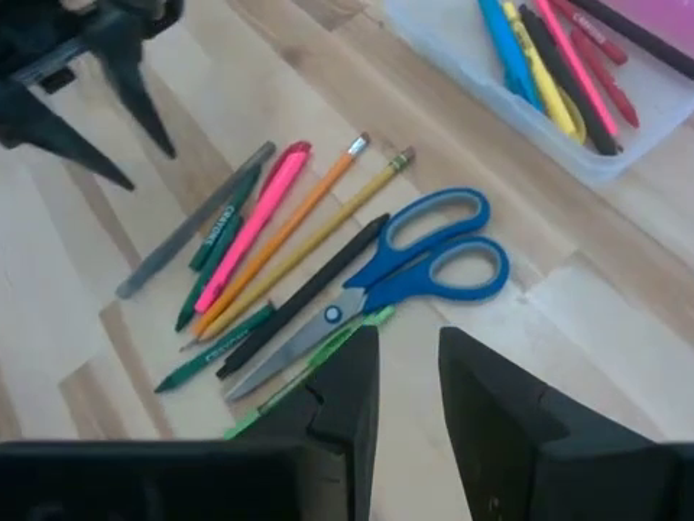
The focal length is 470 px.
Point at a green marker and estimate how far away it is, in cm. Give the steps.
Pixel: (242, 330)
Endpoints: (156, 393), (274, 308)
Span in pixels = √((274 - 156)² + (393 - 308)²) = 145 px
Physical span ≈ 8.9 cm
Distance = focal length × physical span / span in pixels = 470 × 8.9 / 145 = 28.8 cm
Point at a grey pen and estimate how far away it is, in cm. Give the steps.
Pixel: (165, 252)
Endpoints: (118, 297), (275, 146)
Span in pixels = √((275 - 118)² + (297 - 146)²) = 218 px
Physical span ≈ 15.3 cm
Distance = focal length × physical span / span in pixels = 470 × 15.3 / 218 = 33.0 cm
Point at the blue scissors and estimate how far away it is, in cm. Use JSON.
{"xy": [389, 281], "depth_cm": 28.2}
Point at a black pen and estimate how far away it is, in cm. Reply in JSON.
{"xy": [688, 65], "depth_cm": 29.5}
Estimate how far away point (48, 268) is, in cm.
34.4
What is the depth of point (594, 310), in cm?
26.2
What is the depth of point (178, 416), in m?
0.282
